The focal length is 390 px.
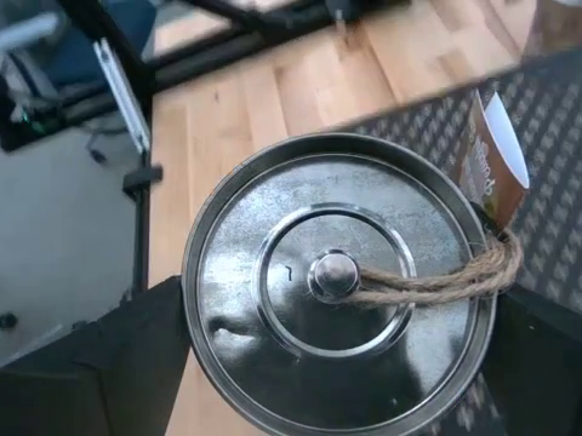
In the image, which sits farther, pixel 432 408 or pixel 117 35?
pixel 117 35

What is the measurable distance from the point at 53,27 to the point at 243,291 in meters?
1.614

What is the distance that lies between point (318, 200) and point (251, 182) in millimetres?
18

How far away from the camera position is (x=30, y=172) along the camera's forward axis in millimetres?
2033

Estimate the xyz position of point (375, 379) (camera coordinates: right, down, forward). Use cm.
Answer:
(1.9, 3.7, 8.9)

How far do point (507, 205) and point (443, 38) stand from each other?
19.16 inches

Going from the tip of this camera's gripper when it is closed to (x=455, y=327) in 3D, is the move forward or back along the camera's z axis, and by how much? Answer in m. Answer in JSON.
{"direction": "back", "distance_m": 0.019}

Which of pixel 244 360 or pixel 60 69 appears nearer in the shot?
pixel 244 360

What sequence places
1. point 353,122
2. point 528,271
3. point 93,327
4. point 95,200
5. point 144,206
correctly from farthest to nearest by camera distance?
point 95,200 > point 144,206 > point 353,122 > point 528,271 > point 93,327

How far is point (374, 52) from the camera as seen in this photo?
0.524m

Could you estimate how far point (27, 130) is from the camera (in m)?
0.641

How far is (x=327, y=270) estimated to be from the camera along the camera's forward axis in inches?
3.64

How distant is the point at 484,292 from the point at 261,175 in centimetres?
6.1

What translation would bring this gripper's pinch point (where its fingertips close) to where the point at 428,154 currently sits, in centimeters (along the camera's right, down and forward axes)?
(8.3, -6.2, 15.5)

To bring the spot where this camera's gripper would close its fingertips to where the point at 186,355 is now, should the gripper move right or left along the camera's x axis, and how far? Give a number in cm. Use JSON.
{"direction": "left", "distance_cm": 3.5}

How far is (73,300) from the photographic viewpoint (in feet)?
5.065

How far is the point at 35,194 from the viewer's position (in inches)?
76.16

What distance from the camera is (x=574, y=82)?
25.9cm

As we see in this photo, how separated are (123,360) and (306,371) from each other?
4.3 centimetres

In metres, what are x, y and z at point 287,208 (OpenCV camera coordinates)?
(-0.001, -0.002, 0.102)

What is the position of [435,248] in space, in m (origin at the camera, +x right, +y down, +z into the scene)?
(0.035, 0.007, 0.095)

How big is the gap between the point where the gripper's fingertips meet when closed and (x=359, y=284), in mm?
18

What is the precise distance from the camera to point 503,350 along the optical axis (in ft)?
0.269

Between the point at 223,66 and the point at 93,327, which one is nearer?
the point at 93,327

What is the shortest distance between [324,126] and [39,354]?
455 mm

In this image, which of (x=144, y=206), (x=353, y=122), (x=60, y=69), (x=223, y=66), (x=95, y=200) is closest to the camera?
(x=353, y=122)

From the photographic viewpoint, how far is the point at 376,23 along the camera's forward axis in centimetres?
54.9
